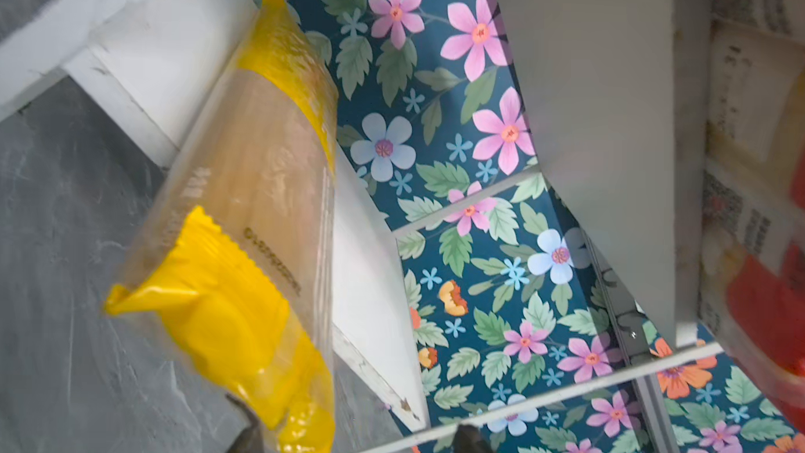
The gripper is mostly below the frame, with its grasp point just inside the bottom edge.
* **lateral and vertical fingertip move to the yellow bag seen at (228, 263):** left by 3 centimetres and up by 4 centimetres
* **TCP advance needed to reach the yellow bag seen at (228, 263):** 2 centimetres
